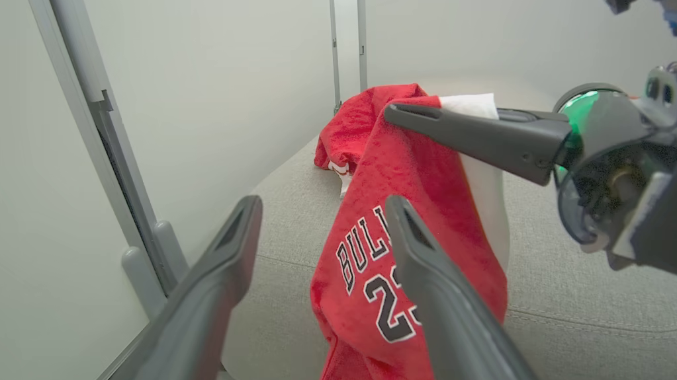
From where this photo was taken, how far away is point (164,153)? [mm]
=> 623 mm
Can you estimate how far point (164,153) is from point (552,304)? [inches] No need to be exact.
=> 26 in
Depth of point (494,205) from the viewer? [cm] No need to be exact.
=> 17 cm
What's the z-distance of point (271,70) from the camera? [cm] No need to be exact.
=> 95 cm
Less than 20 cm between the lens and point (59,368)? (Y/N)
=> N
